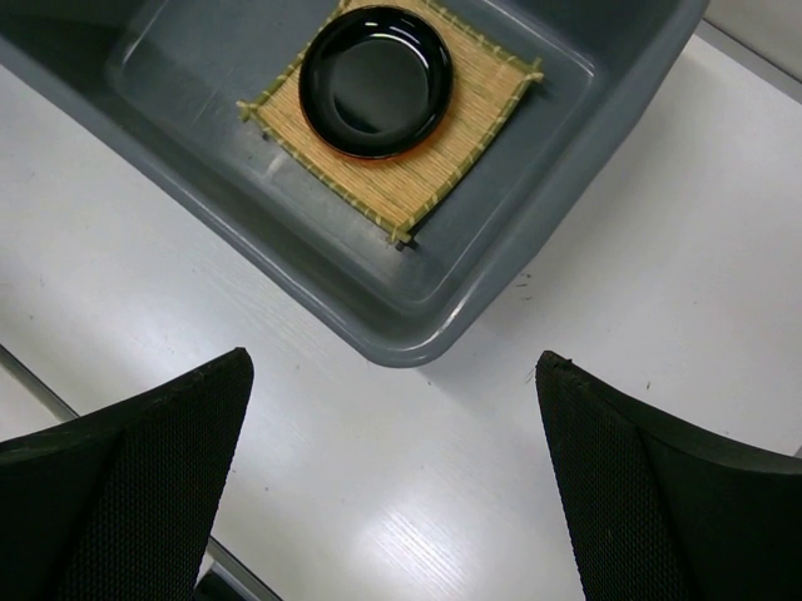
[request] On a centred gripper, which side is a bumper pad against the dark grey plastic bin at (152,74) least needed, right or left?
[reply] right
[request] If the dark grey plastic bin at (152,74) were dragged vertically to the bottom of the photo, would the bottom-left quarter contain it?
[reply] yes
